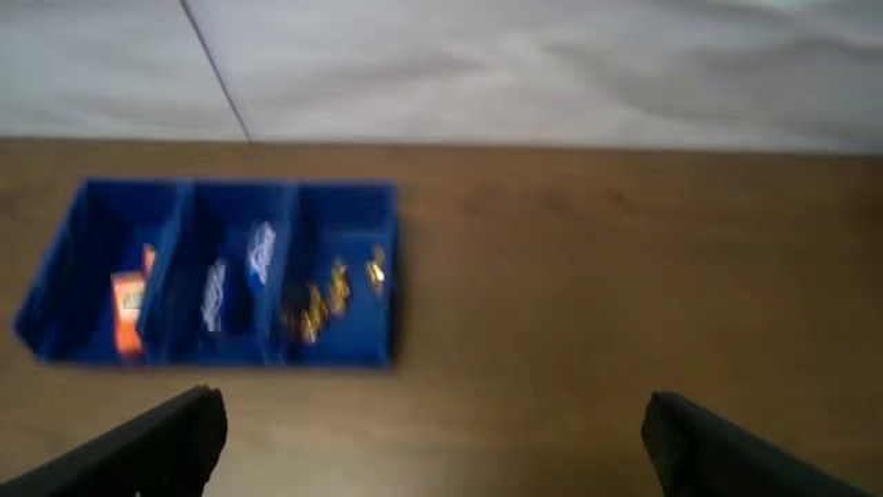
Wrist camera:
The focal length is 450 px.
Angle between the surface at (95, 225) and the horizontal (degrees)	90
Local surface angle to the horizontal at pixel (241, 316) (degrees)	55
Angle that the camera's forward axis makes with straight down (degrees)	30
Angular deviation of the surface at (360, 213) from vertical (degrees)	0
